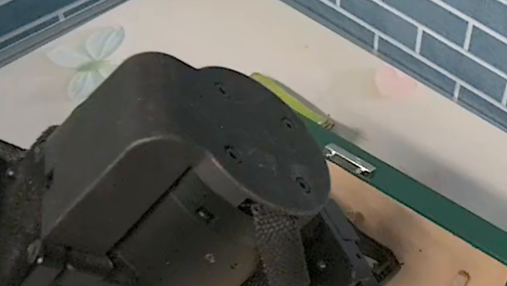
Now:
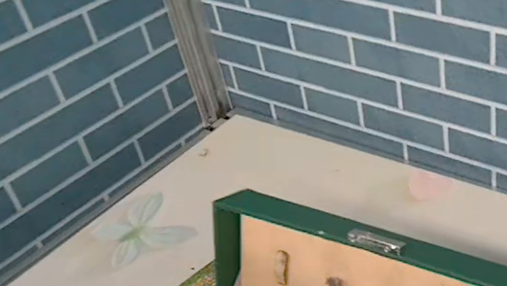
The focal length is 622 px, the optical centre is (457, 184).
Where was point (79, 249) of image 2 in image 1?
[34, 70]
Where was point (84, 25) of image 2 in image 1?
out of view
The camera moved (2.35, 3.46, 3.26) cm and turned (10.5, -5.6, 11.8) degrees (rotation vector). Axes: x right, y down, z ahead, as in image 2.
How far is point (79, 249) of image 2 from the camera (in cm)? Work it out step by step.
Match in image 1: (34, 70)
Lens distortion: small, but non-square pixels can throw off triangulation
Depth by eye ≈ 66.4 cm
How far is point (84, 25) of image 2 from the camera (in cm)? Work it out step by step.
Match in image 1: out of view, so can't triangulate
Depth by eye ≈ 71.6 cm
